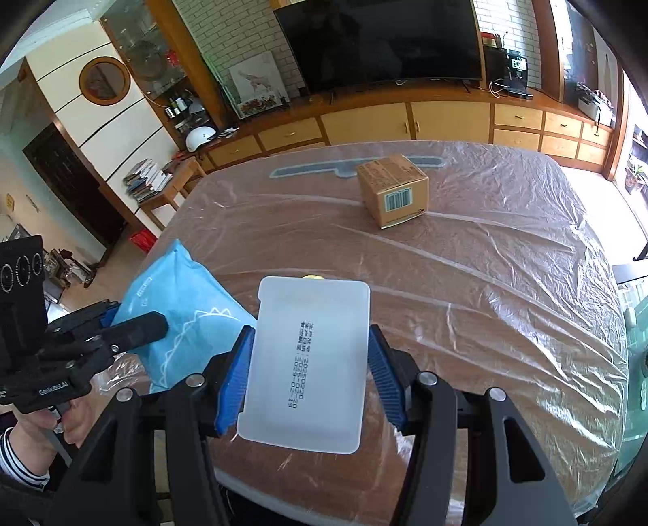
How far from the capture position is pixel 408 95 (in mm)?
1136

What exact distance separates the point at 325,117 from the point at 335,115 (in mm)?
70

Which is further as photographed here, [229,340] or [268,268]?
[268,268]

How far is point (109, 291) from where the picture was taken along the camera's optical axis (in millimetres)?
2015

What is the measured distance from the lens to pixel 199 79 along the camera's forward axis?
4.488ft

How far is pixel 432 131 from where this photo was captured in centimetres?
127.9

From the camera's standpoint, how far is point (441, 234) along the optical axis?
22.0 centimetres

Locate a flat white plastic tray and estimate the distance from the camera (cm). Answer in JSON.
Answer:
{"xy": [308, 364], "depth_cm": 10.6}

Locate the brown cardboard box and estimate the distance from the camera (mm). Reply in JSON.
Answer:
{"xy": [393, 190], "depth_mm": 210}

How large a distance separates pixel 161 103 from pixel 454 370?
2578 millimetres

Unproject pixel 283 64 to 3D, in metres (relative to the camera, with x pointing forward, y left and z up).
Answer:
(1.412, 0.224, 1.615)

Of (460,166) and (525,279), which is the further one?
(460,166)

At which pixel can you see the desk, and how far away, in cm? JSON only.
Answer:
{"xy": [506, 283], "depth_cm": 17.0}

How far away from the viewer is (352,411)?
0.319 feet

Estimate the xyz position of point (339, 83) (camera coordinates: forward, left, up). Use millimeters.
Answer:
(1285, -176, 1247)

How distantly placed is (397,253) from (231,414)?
0.198 metres

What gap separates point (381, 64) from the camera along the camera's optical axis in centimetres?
111.1

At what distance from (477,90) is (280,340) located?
73.10 inches

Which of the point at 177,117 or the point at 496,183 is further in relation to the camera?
the point at 177,117

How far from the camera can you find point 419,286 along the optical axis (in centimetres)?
19.9
